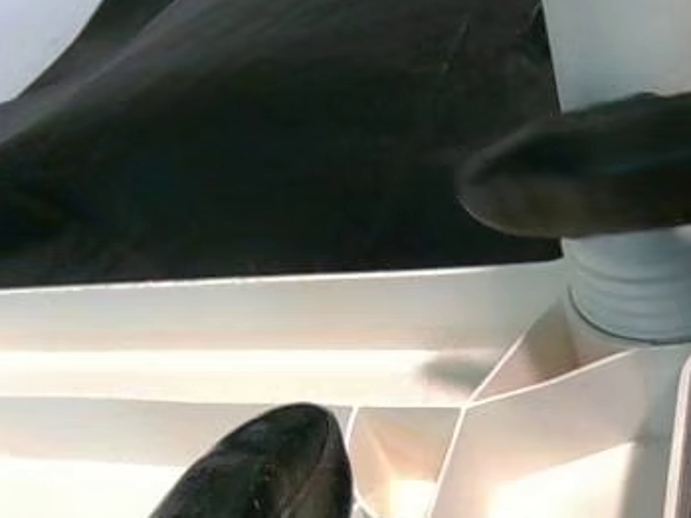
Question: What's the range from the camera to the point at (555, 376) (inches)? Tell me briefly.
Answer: The point at (555, 376) appears at a camera distance of 8.5 in.

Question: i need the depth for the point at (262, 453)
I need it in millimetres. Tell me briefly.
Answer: Along the camera's viewing axis, the point at (262, 453) is 83 mm out.

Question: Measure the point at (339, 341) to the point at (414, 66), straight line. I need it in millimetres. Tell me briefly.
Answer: The point at (339, 341) and the point at (414, 66) are 158 mm apart.

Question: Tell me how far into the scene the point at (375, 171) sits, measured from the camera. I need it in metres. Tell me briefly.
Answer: The camera sees the point at (375, 171) at a depth of 0.336 m.

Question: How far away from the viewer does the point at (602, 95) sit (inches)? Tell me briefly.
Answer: The depth of the point at (602, 95) is 6.6 in.

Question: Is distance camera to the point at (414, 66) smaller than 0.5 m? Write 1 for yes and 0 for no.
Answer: 1

